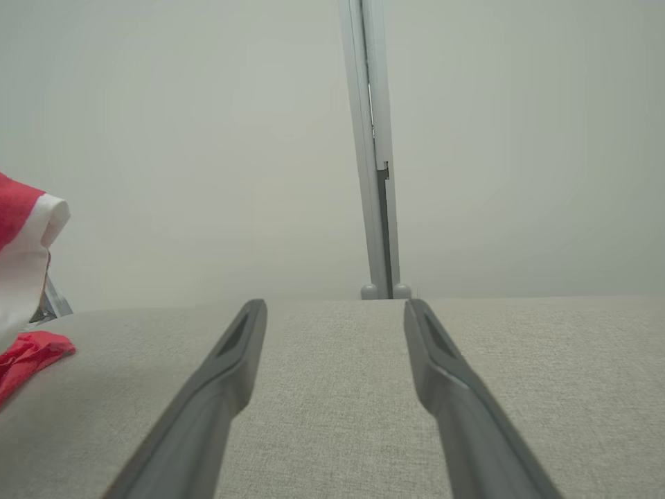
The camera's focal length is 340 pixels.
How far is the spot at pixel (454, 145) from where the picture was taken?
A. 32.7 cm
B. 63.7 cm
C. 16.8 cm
B
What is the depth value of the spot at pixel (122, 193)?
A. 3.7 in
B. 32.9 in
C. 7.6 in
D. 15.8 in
B
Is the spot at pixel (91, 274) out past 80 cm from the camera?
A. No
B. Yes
B
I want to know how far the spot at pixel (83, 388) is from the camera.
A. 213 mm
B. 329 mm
B
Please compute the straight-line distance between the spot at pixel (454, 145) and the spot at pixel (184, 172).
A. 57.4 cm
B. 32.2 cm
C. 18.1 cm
A
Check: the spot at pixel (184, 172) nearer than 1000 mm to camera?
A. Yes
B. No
A
